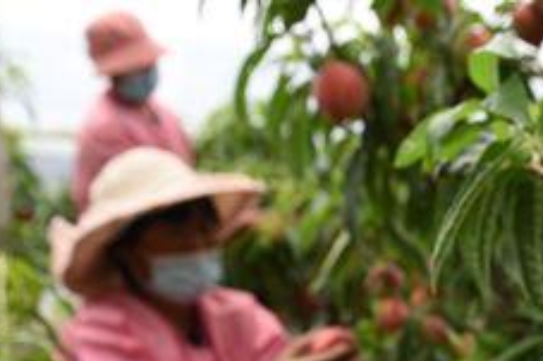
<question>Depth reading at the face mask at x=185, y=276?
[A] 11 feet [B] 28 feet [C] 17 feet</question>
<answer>A</answer>
